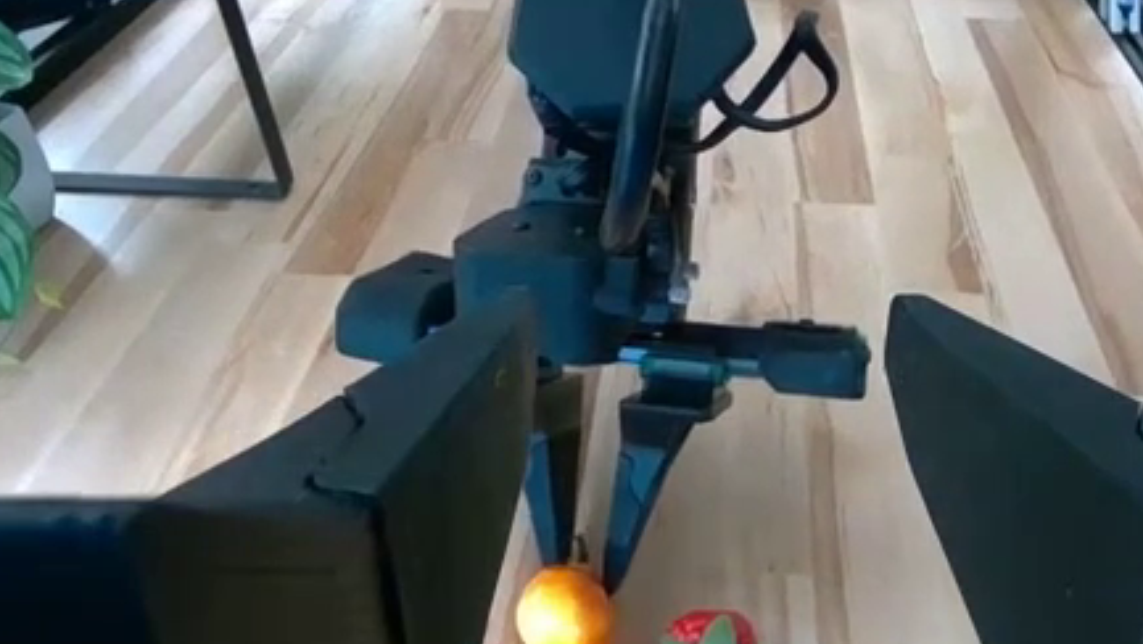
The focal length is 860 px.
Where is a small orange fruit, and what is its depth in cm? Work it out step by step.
Position in the image: (563, 618)
Edges: (516, 614), (611, 614)
Span in the image = 611 − 516 = 95 px
True span ≈ 2.9 cm
Depth = focal length × true span / span in the image = 860 × 2.9 / 95 = 26.3 cm
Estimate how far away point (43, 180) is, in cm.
46.1
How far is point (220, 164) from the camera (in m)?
0.51
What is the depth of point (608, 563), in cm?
29.0
